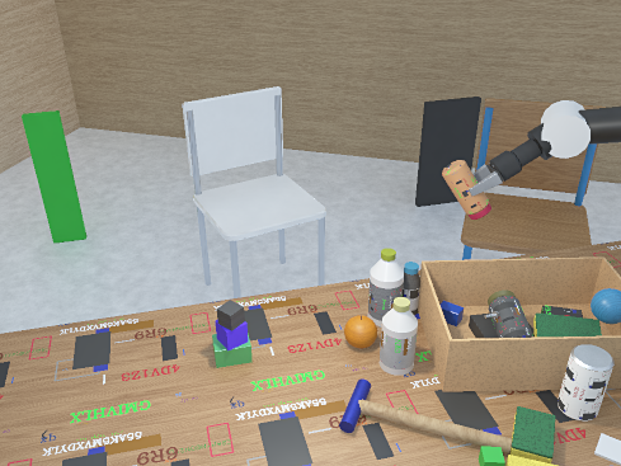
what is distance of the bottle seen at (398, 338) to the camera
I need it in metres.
approx. 1.139 metres
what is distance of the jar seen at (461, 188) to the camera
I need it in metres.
approx. 1.450 metres
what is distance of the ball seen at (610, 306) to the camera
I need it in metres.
approx. 1.155 metres
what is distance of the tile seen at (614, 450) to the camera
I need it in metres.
approx. 1.026 metres
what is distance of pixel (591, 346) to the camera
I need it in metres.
approx. 1.072 metres
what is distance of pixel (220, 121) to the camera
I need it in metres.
approx. 2.493 metres
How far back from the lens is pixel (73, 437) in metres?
approx. 1.046 metres
